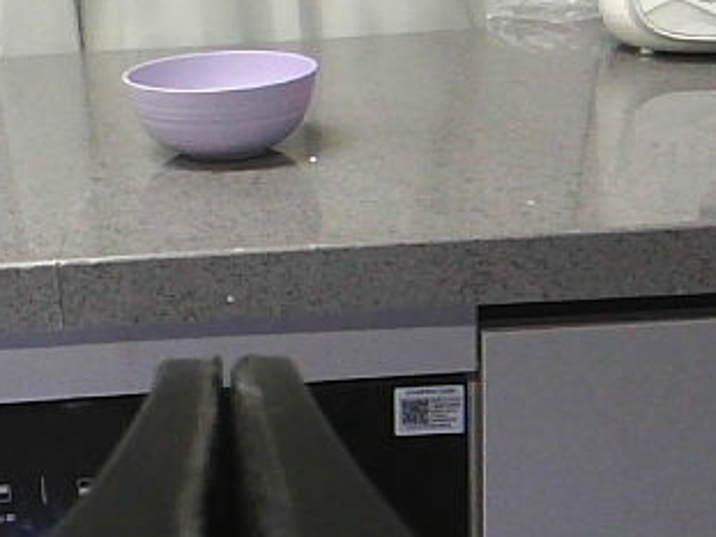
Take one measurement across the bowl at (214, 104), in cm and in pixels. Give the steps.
Physical span ~ 11.3 cm
Edge pixels: (134, 104), (307, 104)
Span in pixels = 307 - 134 = 173 px
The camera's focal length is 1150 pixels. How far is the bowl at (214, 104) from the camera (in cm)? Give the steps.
Depth = focal length * physical span / span in pixels = 1150 * 11.3 / 173 = 75.1 cm
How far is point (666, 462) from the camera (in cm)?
65.5
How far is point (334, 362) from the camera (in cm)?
64.1
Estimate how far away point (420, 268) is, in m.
0.607
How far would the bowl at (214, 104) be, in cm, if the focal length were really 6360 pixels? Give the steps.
Depth = focal length * physical span / span in pixels = 6360 * 11.3 / 173 = 415.4 cm
